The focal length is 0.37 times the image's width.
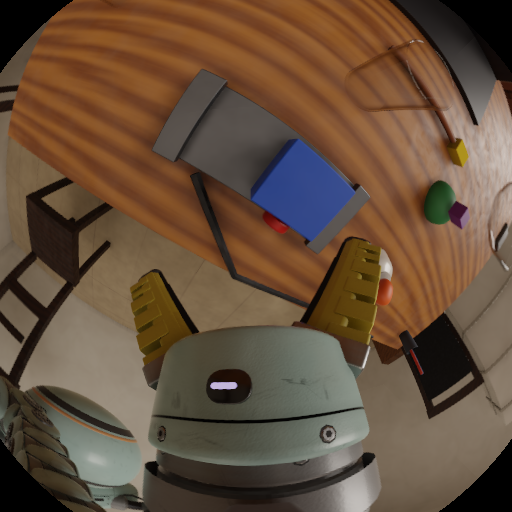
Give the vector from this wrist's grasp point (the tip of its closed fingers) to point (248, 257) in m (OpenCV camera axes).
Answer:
(-0.011, -0.008, 0.220)

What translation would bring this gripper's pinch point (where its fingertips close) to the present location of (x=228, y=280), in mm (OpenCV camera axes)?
(-200, 170, 1261)

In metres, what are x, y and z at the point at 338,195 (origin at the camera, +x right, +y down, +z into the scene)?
(0.101, -0.074, 0.209)

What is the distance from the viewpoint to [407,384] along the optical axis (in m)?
1.469

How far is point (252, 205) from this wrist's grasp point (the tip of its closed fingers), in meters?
0.188

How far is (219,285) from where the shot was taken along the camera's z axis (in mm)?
1405

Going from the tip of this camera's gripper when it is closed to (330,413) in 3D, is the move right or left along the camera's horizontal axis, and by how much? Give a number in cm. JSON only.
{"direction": "right", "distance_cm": 1.8}

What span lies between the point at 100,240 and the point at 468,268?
2188mm

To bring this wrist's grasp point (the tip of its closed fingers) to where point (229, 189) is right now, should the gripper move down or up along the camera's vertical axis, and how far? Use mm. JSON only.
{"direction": "up", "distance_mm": 110}

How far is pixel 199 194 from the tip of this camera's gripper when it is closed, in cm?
19.0

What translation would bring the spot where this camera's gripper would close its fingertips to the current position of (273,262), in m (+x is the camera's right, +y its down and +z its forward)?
(0.034, 0.001, 0.228)

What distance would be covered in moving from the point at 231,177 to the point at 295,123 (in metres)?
0.120

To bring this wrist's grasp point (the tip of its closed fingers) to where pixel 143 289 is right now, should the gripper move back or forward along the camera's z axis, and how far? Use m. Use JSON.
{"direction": "back", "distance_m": 0.025}

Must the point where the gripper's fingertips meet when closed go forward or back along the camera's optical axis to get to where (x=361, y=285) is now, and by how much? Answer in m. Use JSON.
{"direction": "back", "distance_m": 0.049}

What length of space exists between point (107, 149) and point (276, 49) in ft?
0.988

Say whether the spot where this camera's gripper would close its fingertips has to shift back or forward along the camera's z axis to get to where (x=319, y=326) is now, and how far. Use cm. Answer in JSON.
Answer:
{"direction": "back", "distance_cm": 5.9}

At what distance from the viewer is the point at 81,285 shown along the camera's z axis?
141.6cm

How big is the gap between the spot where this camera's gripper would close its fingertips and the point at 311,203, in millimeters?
141

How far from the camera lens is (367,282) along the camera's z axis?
70 millimetres

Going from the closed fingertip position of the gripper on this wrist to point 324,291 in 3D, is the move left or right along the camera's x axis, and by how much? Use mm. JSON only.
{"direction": "right", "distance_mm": 31}
